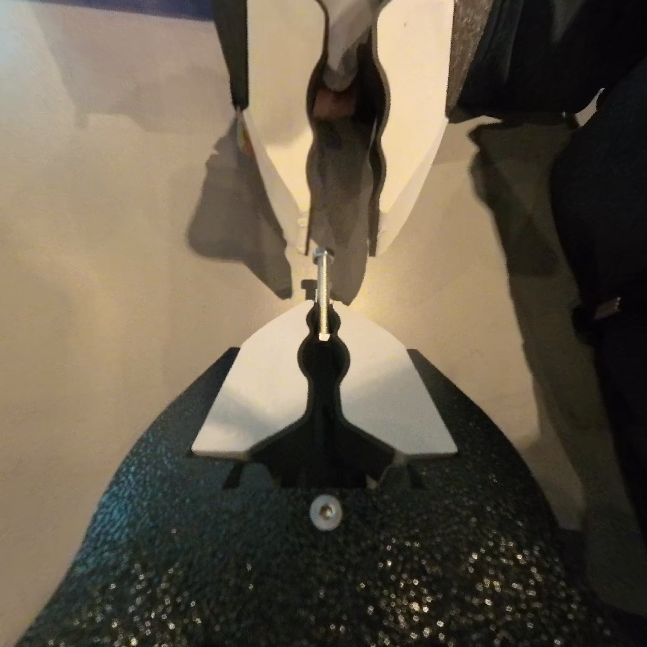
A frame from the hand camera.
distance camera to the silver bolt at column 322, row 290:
12.6 cm
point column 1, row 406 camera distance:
11.4 cm
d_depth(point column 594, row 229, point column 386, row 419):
8.4 cm
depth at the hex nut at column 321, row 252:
13.0 cm
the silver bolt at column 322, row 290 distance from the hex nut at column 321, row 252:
1.9 cm
